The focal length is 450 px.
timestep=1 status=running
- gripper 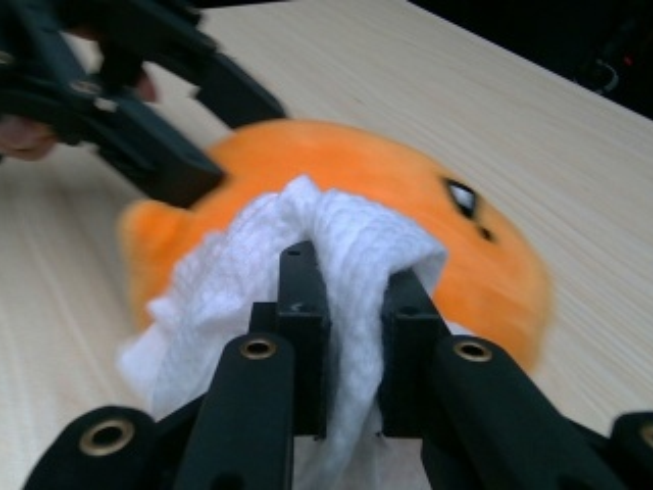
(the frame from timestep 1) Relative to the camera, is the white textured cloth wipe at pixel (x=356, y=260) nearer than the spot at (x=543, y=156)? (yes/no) Yes.
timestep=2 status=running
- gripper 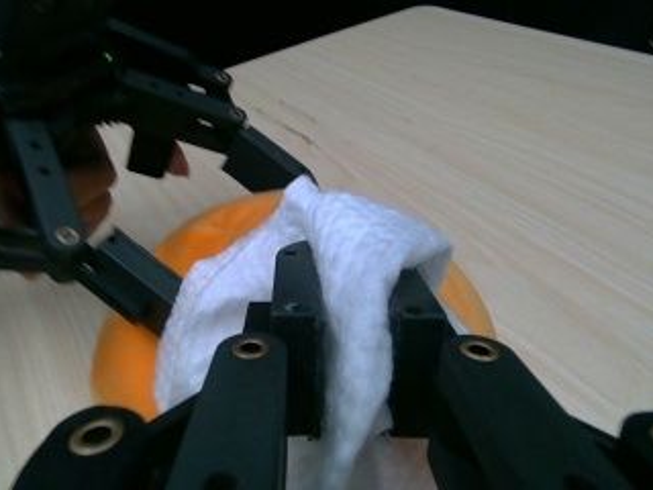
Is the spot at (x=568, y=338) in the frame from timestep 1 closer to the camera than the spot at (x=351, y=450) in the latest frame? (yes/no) No.
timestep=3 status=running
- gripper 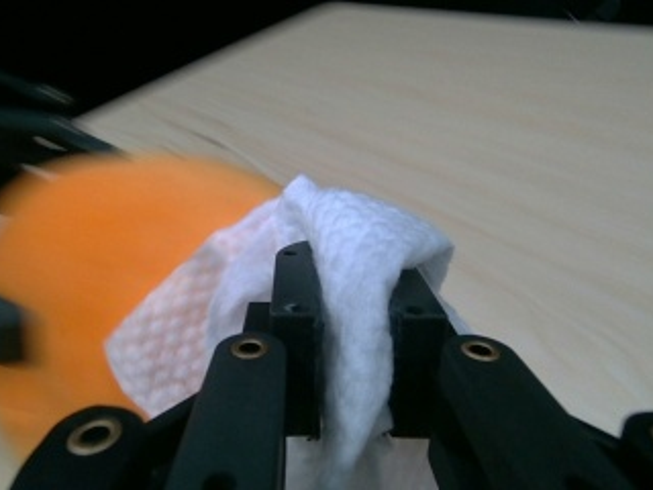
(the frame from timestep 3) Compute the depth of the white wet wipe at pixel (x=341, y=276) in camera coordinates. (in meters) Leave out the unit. 0.087
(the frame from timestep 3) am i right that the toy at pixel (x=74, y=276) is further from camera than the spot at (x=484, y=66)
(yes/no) No.
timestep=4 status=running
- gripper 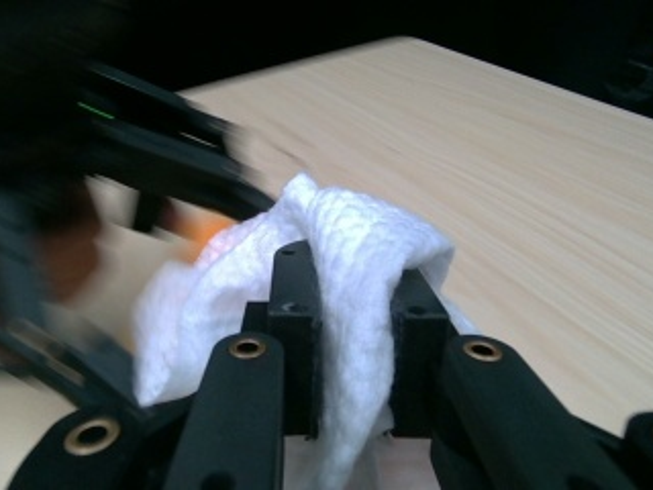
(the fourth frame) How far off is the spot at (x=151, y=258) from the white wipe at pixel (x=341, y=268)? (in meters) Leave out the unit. 0.230
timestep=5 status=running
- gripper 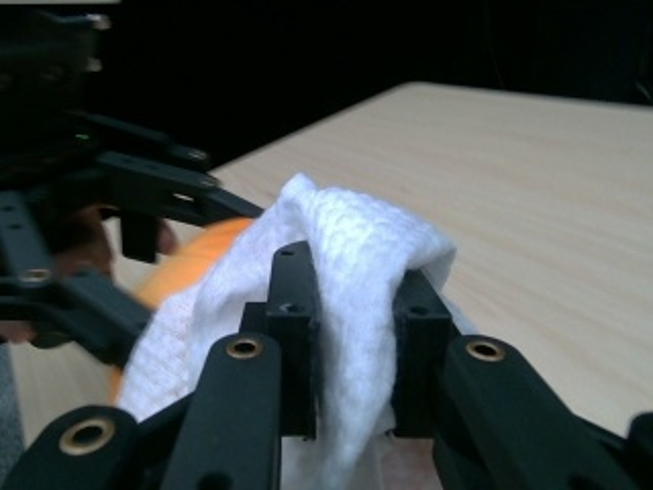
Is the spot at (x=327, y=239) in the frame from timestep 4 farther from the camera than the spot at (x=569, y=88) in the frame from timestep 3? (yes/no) No.
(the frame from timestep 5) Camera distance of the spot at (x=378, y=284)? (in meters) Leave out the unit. 0.081
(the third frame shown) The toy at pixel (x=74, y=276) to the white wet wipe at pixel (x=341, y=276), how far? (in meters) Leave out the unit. 0.068
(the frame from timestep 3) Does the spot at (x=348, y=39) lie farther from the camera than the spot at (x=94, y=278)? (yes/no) Yes.
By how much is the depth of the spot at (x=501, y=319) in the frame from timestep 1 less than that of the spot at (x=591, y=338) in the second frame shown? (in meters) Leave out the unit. 0.116
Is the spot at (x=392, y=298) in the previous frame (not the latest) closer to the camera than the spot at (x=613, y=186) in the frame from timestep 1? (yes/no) Yes.
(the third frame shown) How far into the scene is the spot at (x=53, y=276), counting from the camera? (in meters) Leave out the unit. 0.105
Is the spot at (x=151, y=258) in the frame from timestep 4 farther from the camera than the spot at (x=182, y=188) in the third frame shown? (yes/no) Yes.
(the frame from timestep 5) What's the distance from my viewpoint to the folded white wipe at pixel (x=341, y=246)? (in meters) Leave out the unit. 0.087
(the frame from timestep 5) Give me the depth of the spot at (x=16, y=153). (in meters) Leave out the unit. 0.156
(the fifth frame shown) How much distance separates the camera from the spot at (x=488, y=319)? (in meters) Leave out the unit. 0.270
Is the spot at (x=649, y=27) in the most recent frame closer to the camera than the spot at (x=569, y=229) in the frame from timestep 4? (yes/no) No.
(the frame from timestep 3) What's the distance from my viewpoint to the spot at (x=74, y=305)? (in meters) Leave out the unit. 0.103
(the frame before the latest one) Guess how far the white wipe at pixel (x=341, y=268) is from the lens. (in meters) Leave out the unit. 0.089
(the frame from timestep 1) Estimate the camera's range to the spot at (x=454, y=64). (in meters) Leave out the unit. 0.468
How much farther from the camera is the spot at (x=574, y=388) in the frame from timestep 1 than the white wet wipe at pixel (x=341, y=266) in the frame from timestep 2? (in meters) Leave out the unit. 0.123
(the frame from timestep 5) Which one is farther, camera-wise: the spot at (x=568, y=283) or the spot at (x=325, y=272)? spot at (x=568, y=283)
